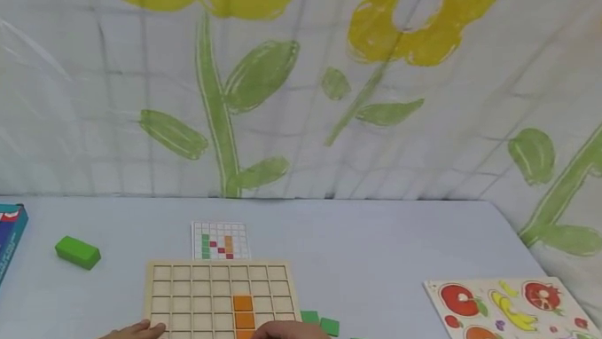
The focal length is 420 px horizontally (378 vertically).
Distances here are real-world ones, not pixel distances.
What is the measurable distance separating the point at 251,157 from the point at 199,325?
11.71 inches

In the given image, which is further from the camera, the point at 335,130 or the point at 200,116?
the point at 335,130

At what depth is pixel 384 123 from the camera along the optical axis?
70.8 centimetres

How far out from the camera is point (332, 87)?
63.3 centimetres

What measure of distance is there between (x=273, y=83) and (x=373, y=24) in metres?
0.14

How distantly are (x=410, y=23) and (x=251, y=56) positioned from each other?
7.74 inches

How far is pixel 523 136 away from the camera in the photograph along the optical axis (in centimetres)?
77.7

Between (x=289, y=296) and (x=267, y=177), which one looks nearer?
(x=289, y=296)

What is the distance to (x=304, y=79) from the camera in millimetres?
592

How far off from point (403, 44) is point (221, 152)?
29.9 cm

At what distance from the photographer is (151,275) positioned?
578 mm

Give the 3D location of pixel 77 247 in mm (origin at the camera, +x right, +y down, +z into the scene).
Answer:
(-326, 124, 559)

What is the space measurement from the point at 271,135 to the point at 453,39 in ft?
0.86

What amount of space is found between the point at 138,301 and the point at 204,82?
349 millimetres

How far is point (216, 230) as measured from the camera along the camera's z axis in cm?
68.1

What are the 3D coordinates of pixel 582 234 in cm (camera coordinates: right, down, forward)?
(41.4, 11.4, 73.8)

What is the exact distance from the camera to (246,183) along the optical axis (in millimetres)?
716

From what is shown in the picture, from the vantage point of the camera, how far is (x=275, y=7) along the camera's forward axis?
0.52 metres

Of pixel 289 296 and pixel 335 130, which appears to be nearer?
pixel 289 296

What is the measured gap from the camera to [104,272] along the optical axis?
1.843ft

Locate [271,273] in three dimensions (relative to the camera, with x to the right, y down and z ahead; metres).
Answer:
(-0.043, 0.176, 0.635)
